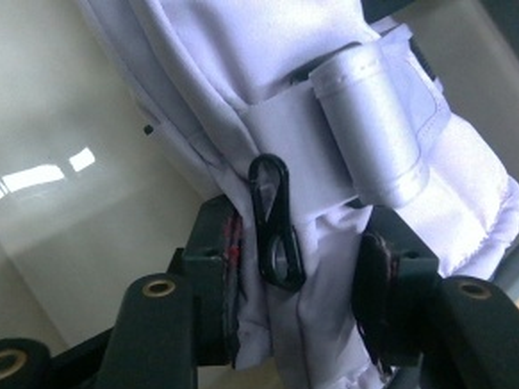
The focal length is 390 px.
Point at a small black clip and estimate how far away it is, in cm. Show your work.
Location: (280, 266)
Endpoints: (262, 155), (285, 289)
Size in pixels = √((285 - 262)² + (289 - 155)²) = 136 px
Actual size ≈ 3.1 cm
Depth = focal length × actual size / size in pixels = 390 × 3.1 / 136 = 8.9 cm
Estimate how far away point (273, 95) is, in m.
0.086
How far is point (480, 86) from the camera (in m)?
0.145
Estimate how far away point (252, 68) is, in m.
0.084
